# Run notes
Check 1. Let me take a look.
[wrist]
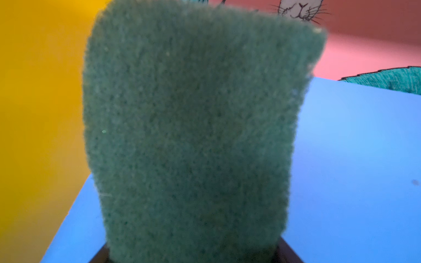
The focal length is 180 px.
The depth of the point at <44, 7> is 2.6 inches.
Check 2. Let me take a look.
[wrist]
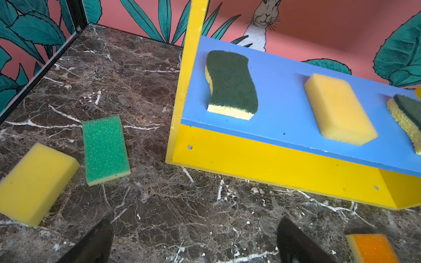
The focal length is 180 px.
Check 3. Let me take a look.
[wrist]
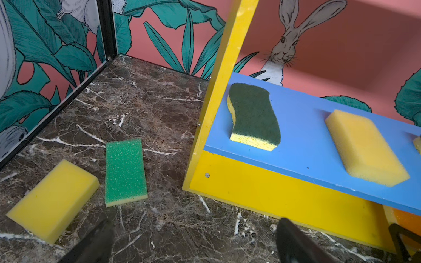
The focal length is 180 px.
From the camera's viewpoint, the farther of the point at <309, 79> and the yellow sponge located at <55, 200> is the point at <309, 79>.
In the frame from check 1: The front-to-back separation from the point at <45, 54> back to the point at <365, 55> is 11.9 inches.
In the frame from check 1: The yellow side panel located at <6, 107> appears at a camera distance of 2.4 inches.
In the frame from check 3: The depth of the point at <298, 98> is 15.2 inches.
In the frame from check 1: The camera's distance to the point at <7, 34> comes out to 2.2 inches.
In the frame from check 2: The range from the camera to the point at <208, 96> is 11.0 inches.
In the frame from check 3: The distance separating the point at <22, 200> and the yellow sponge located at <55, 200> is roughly 1.7 inches.
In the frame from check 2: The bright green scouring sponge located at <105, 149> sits 12.5 inches from the camera.
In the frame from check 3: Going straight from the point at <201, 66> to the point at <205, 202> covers 16.4 inches.
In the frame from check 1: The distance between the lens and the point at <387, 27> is 13.1 inches.
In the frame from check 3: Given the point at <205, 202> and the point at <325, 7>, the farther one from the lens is the point at <325, 7>.
